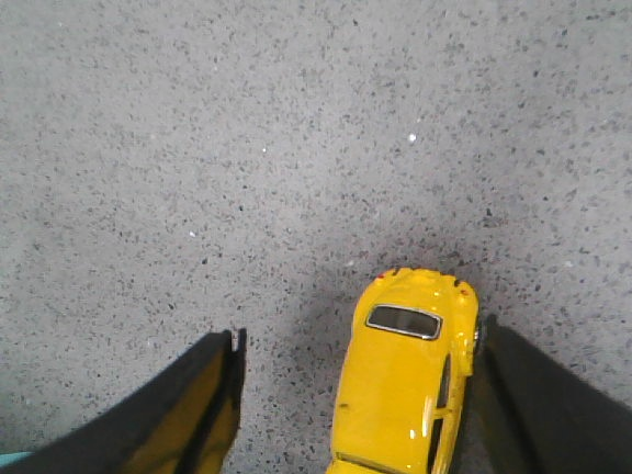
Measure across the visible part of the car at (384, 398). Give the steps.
Physical size ~ 4.5 cm
Endpoints: (337, 392), (461, 409)
Size in the image = sqrt((461 - 337)**2 + (409 - 392)**2) = 125 px
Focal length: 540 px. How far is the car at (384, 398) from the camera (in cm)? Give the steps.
Depth = focal length * physical size / size in the image = 540 * 4.5 / 125 = 19.4 cm
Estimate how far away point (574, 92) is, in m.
0.213
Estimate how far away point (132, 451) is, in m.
0.070
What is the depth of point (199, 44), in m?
0.291
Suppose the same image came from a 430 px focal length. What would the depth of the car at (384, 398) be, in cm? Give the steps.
Depth = focal length * physical size / size in the image = 430 * 4.5 / 125 = 15.5 cm
